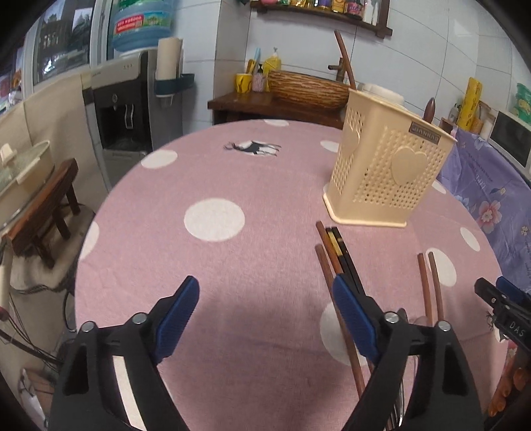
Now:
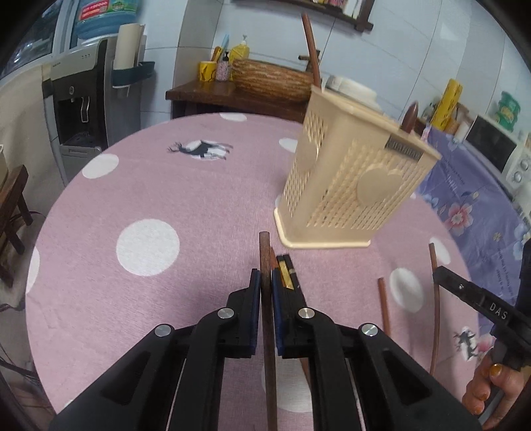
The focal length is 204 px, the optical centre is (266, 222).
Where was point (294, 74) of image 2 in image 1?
[327, 83]
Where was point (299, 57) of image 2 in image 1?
[329, 67]
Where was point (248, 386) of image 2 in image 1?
[308, 337]
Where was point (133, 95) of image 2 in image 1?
[175, 105]
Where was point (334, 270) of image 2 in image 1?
[377, 243]
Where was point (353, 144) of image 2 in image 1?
[385, 129]
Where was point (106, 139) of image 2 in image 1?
[151, 144]
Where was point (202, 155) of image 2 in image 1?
[255, 152]
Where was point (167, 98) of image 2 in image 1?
[209, 107]
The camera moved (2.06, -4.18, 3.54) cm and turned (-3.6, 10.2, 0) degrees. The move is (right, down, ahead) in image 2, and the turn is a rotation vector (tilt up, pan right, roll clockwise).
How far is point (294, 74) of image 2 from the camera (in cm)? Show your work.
Same point in image 1: (327, 83)
Lens distortion: too large to triangulate
Depth by eye ≈ 56.8 cm
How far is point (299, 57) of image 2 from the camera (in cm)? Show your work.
Same point in image 1: (329, 67)
Lens distortion: too large to triangulate
Depth by eye ≈ 70.4 cm
